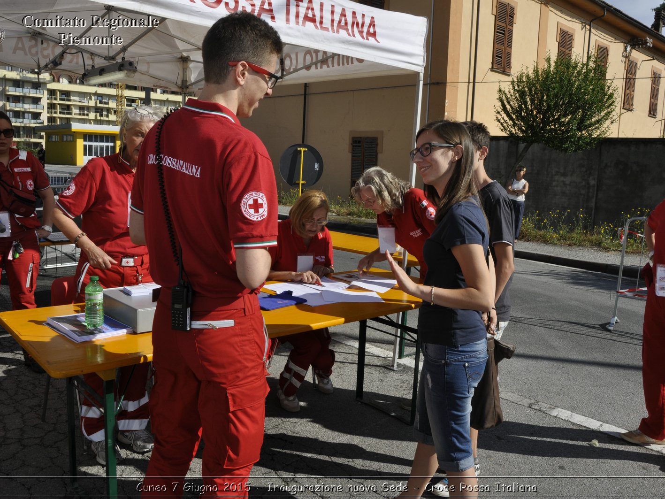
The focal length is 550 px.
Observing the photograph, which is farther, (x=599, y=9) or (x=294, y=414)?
(x=599, y=9)

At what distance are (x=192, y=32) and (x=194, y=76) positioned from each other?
62.9 inches

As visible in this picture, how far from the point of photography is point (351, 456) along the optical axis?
3.05 m

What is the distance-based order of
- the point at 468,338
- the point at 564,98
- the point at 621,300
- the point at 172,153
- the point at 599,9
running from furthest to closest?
the point at 599,9
the point at 564,98
the point at 621,300
the point at 468,338
the point at 172,153

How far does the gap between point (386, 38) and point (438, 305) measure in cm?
281

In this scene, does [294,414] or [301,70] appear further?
[301,70]

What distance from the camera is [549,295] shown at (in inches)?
300

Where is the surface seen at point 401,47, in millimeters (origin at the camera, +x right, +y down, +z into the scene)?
(552, -1617, 4355)

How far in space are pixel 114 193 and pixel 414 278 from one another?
2146 millimetres

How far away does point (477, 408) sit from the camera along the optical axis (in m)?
2.50

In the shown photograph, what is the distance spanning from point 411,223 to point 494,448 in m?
1.48

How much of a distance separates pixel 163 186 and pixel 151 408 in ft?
2.42

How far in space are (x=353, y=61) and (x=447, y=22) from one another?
36.4 feet

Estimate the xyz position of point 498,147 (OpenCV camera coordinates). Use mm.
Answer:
(4785, -2945, 15660)

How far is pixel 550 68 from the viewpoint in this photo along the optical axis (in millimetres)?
14105

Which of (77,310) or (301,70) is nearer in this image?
(77,310)

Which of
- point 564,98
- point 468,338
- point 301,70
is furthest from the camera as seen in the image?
point 564,98

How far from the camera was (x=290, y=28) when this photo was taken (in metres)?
3.64

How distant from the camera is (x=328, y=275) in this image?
4000 mm

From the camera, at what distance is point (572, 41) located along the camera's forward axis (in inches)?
792

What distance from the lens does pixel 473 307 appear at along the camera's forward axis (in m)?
2.01

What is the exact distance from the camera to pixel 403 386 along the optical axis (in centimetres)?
409

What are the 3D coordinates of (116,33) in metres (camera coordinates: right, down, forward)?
(-2.33, -2.33, 5.91)
